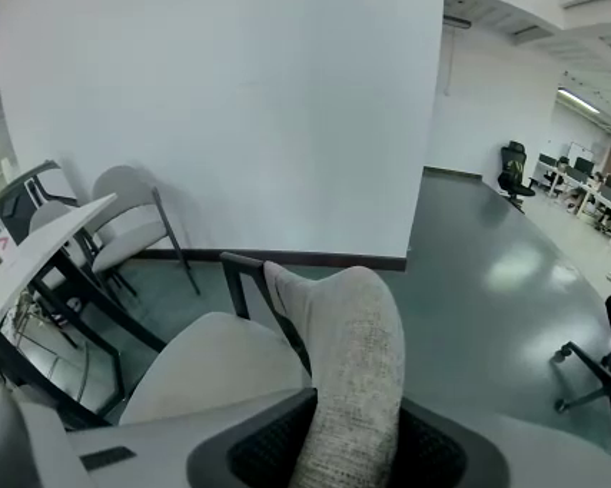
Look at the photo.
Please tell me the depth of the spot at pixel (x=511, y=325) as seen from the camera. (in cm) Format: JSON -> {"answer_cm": 76.4}
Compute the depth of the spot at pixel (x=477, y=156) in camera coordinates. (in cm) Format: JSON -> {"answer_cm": 286.2}
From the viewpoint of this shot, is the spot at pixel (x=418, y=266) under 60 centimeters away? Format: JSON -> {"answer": false}
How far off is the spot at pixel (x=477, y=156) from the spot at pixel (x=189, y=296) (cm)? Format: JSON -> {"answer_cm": 428.2}
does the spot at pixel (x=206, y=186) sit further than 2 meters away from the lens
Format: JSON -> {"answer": false}
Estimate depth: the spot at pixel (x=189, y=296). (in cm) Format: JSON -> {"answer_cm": 124.9}
